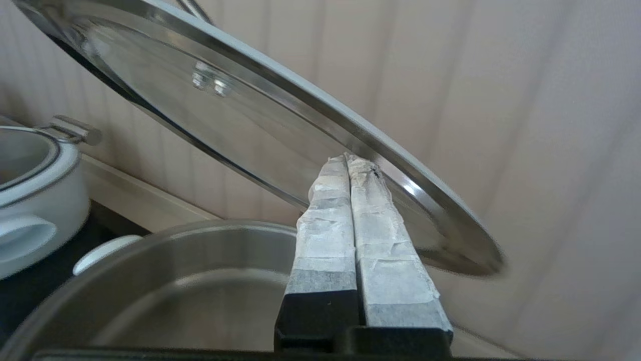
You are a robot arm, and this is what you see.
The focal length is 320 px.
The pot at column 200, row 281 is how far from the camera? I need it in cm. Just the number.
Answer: 41.6
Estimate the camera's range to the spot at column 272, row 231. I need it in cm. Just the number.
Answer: 41.5
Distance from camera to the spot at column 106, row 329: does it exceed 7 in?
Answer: Yes.
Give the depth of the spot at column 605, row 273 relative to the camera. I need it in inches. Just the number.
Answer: 11.9
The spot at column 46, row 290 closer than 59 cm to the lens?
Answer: Yes.
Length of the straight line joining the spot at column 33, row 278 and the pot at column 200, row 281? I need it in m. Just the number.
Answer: 0.235
